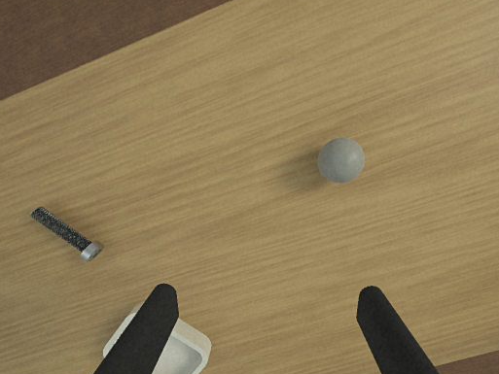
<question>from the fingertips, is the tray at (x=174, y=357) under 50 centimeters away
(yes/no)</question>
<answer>yes</answer>
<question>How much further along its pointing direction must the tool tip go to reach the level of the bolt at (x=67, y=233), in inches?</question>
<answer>7</answer>
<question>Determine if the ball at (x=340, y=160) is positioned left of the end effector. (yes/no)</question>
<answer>no</answer>
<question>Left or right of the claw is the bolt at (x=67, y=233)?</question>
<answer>left</answer>
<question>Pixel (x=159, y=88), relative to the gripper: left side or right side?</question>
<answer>left</answer>
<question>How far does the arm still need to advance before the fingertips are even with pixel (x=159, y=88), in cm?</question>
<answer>20</answer>
